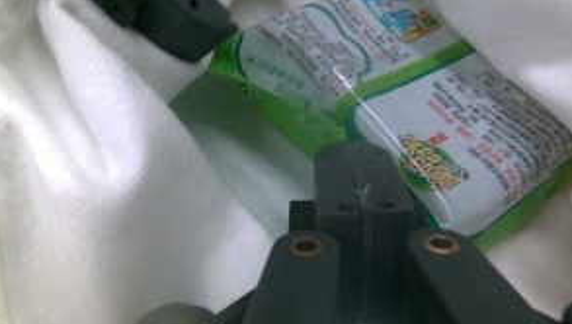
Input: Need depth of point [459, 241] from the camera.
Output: 7.0 cm.
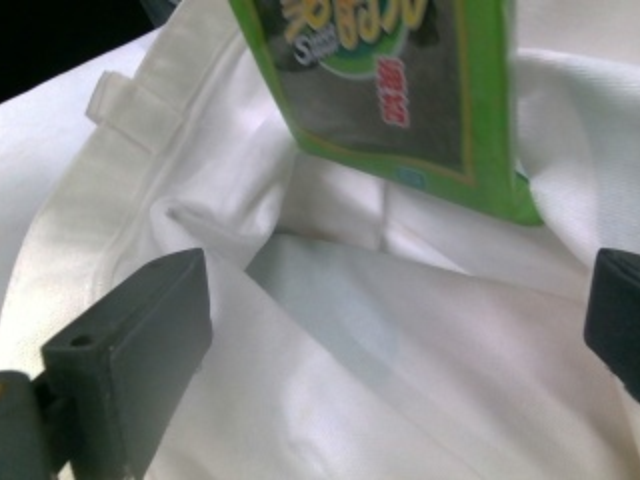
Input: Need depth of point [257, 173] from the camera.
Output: 18.5 cm.
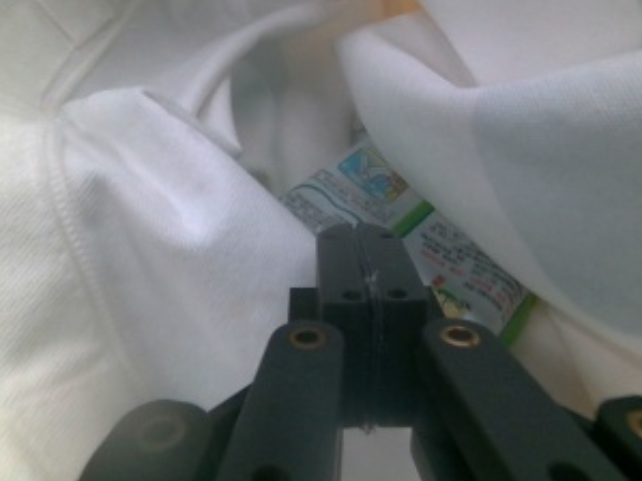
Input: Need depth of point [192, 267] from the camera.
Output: 12.6 cm.
